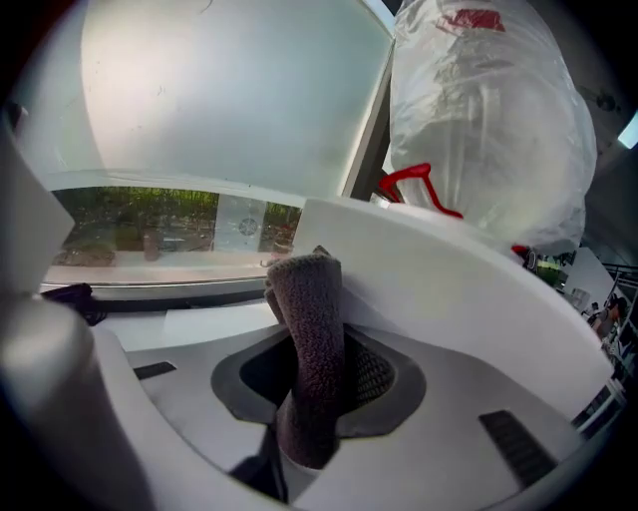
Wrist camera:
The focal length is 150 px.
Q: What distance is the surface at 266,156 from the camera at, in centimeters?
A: about 44.9 cm
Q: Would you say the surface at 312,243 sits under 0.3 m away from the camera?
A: yes
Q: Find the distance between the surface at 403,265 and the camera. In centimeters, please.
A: about 8.0 cm
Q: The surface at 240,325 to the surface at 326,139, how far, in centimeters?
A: about 79.0 cm
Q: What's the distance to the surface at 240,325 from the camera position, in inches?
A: about 17.4 in
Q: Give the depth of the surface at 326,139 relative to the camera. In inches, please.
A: about 21.7 in
